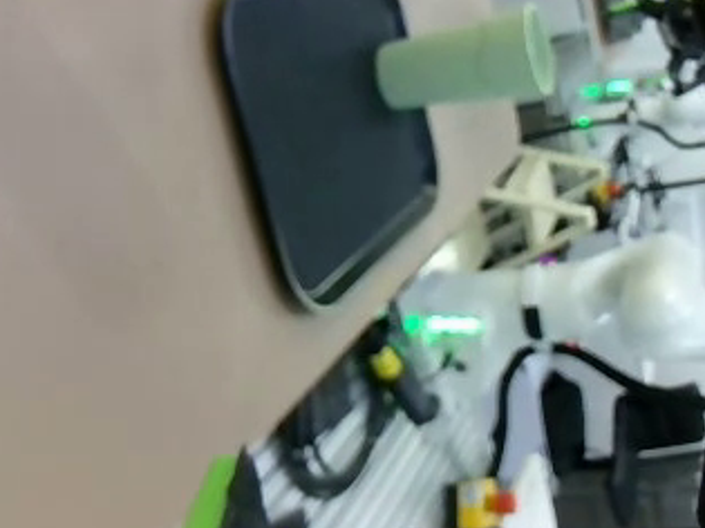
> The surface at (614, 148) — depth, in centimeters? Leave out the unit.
297.9
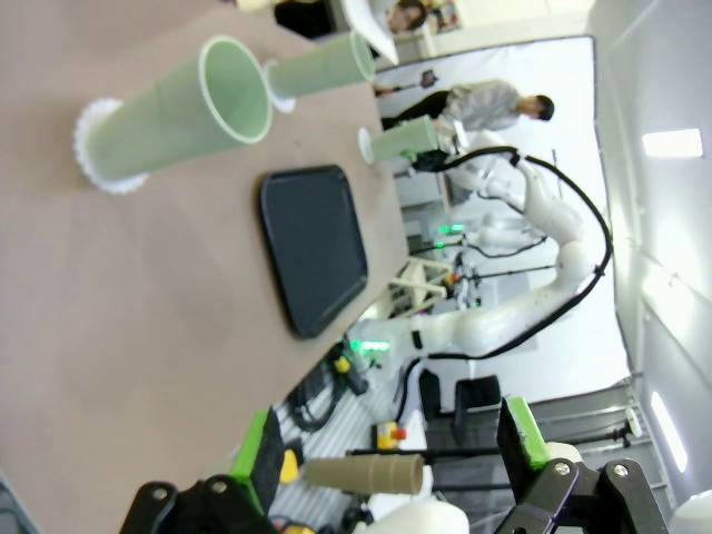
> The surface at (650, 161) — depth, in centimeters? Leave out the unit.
268.8
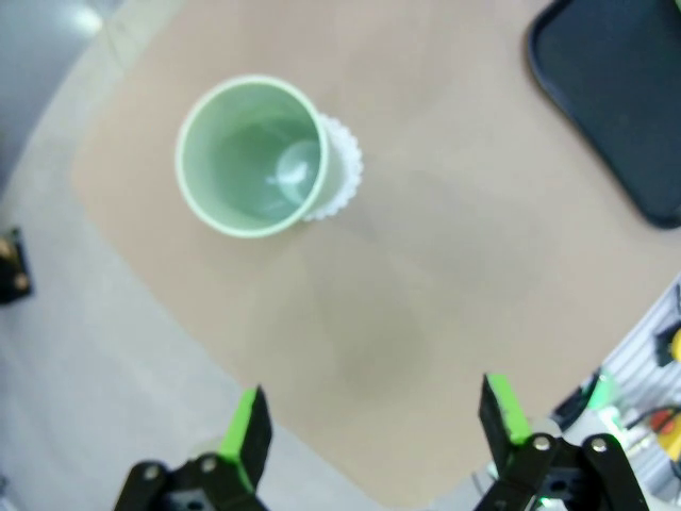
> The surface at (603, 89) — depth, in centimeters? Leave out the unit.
29.6
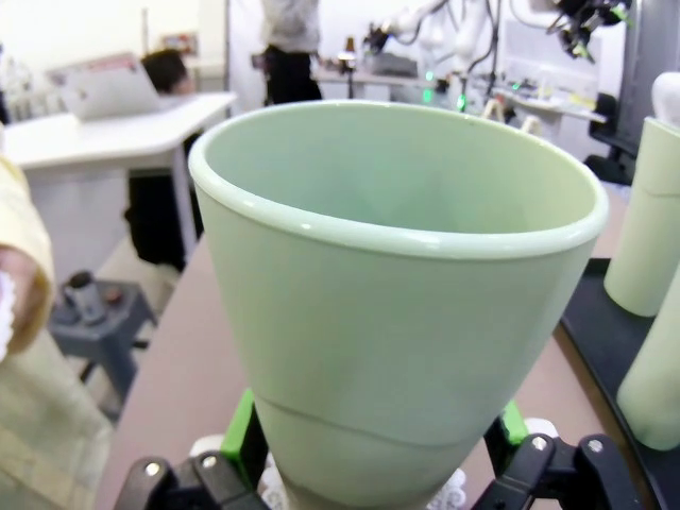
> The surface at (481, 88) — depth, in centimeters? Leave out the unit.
229.3
